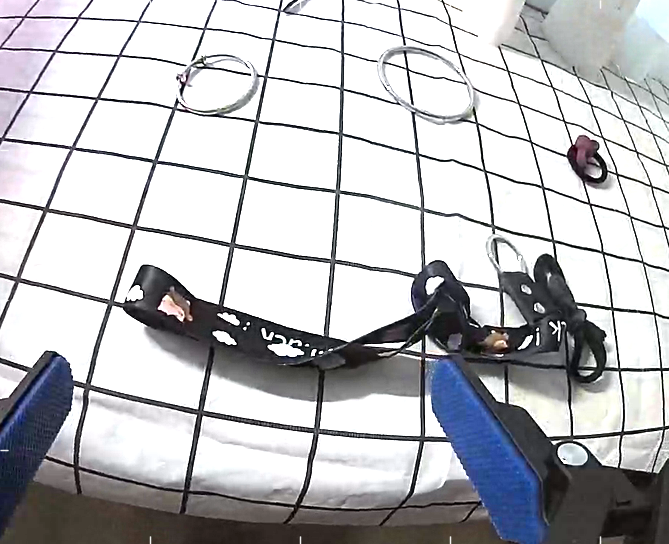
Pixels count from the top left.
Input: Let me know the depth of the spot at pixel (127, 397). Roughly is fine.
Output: Around 167 mm
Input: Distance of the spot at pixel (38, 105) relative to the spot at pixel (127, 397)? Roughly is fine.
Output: Around 177 mm
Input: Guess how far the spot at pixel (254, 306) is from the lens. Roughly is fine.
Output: Around 199 mm
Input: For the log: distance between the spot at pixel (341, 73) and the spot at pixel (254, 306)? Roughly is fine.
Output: Around 167 mm
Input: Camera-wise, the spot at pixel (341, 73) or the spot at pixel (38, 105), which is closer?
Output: The spot at pixel (38, 105)
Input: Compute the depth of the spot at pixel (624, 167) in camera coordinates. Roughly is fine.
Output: Around 324 mm
